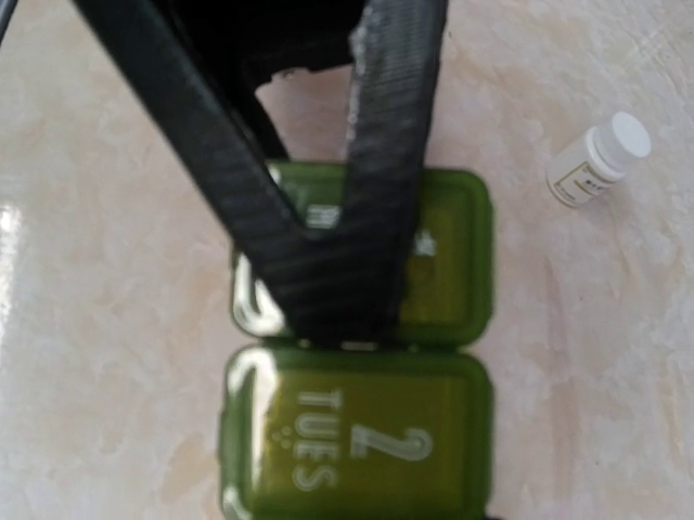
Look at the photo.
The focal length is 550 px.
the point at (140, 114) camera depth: 24.9 cm
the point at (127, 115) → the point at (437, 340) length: 21.5 cm
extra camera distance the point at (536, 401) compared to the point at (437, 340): 17.8 cm
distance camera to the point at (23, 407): 18.9 cm
